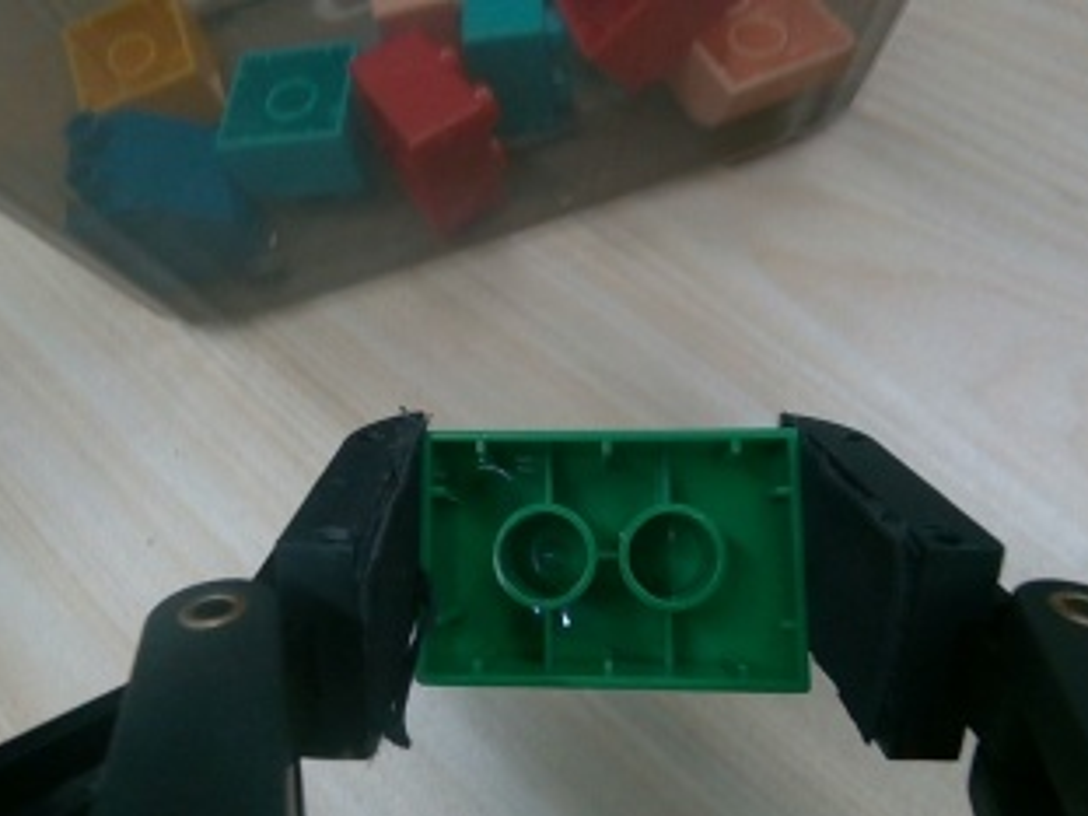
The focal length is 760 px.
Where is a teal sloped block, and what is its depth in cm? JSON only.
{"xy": [288, 145], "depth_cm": 14.0}
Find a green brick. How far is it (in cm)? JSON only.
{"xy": [613, 537], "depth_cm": 9.2}
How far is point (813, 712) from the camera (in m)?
0.146
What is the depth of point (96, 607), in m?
0.171
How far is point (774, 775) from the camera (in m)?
0.143
